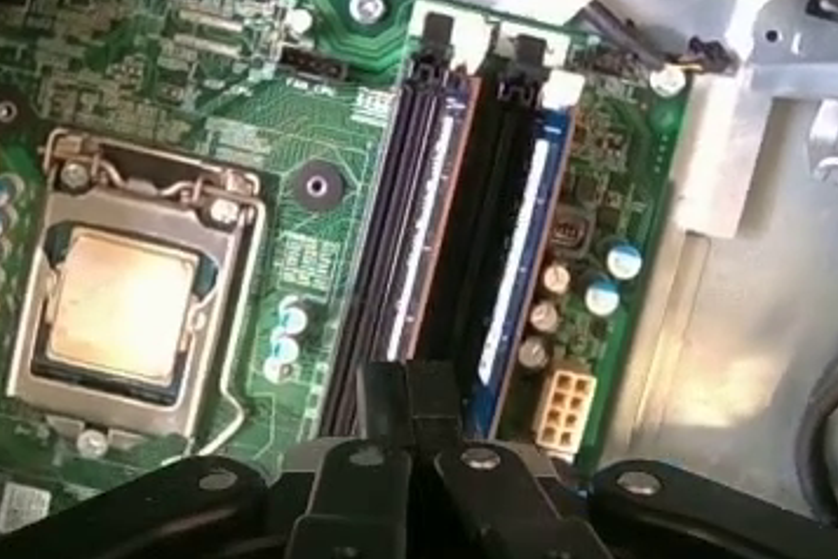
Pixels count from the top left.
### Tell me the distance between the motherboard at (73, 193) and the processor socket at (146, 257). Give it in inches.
~0.9 in

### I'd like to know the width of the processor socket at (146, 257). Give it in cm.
~5.0 cm

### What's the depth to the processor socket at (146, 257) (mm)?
~215 mm

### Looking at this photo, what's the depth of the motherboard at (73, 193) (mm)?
~216 mm

